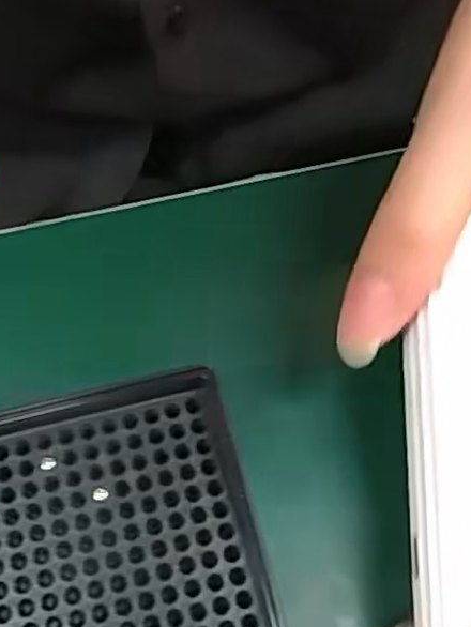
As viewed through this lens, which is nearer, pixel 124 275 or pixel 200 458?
pixel 200 458

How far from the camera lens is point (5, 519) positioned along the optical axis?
0.168 m

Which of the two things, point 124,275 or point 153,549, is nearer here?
point 153,549

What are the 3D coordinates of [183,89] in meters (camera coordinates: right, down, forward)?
(-0.023, -0.097, 0.318)

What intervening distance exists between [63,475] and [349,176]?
0.125 metres

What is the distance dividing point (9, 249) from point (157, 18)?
0.112 m

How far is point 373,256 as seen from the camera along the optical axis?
0.516ft

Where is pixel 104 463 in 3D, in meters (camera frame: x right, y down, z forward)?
(-0.035, 0.041, 0.175)

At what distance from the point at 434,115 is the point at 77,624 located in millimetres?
144

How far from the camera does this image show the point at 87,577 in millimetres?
161

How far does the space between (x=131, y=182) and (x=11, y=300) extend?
0.420 ft

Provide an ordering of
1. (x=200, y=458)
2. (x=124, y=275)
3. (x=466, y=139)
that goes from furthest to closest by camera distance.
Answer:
(x=124, y=275) > (x=200, y=458) > (x=466, y=139)

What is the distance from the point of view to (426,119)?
0.506ft

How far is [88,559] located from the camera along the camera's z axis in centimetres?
16.3

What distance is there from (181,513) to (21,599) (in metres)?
0.046

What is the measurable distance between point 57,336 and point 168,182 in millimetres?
139

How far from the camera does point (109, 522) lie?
6.58 inches

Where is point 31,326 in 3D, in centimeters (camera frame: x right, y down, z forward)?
(-7.3, 0.6, 24.2)

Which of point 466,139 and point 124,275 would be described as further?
point 124,275

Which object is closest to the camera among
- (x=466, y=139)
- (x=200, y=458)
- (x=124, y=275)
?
(x=466, y=139)

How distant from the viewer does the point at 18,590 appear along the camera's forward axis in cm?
16.0

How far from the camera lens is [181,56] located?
11.78 inches

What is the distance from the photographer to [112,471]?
0.570 feet
